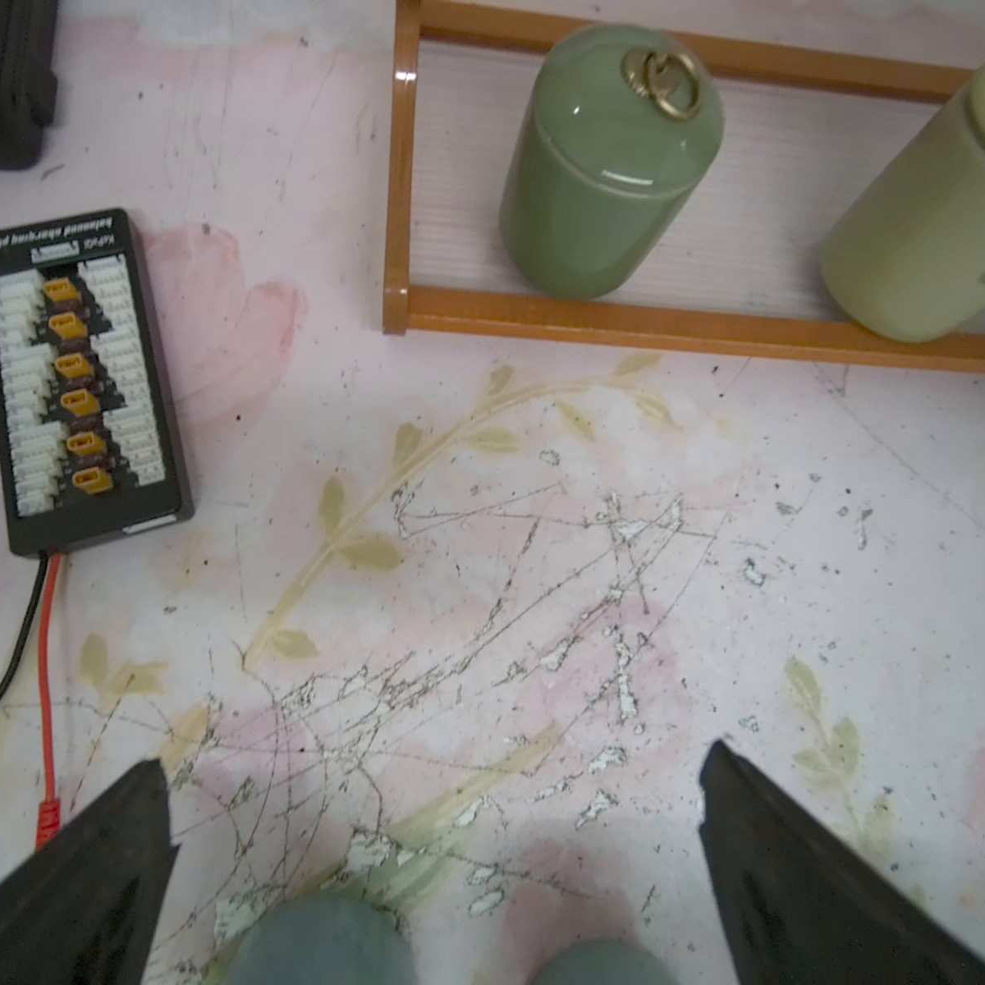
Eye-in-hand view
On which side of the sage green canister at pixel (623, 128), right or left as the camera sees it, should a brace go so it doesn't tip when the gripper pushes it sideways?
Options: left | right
right
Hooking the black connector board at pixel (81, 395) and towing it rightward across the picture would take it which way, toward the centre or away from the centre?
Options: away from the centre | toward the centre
toward the centre
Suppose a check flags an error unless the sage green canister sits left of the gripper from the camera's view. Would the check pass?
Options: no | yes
no
